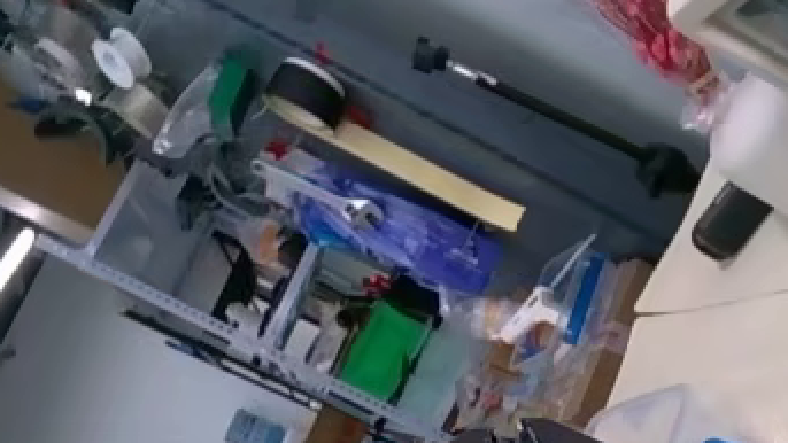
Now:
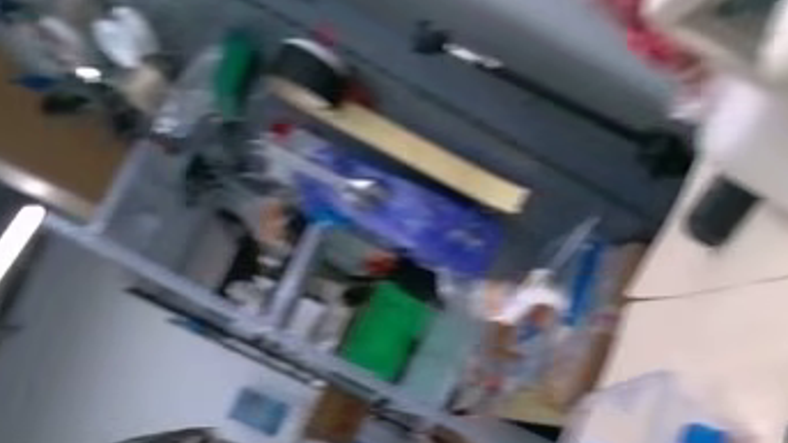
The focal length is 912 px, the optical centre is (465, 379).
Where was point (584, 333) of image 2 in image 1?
[586, 351]
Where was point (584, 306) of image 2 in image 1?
[586, 323]
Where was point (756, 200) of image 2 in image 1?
[769, 212]
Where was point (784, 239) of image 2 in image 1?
out of view
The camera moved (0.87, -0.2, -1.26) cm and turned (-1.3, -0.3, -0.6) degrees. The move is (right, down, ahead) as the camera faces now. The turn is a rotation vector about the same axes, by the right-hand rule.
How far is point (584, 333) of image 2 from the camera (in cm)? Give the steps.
Match in image 1: (586, 351)
Lens distortion: small
Without the rotation = (586, 351) rotated by (1.3, 0.3, 0.6) degrees = (591, 332)
Disparity in x = 591 - 584 = 7 px, too small to triangulate
Depth by eye ≈ 102.3 cm
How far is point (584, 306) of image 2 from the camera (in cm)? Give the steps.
Match in image 1: (586, 323)
Lens distortion: small
Without the rotation = (586, 323) rotated by (1.3, 0.3, 0.6) degrees = (592, 303)
Disparity in x = 592 - 584 = 8 px, too small to triangulate
Depth by eye ≈ 104.6 cm
